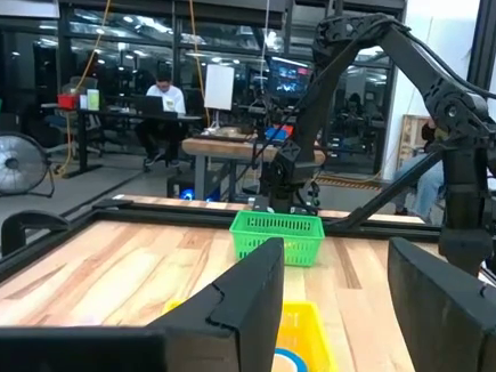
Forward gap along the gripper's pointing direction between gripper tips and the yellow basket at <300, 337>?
0.217 metres
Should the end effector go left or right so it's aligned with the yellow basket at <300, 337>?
left
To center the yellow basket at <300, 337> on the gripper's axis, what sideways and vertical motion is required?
left by 0.016 metres; down by 0.226 metres
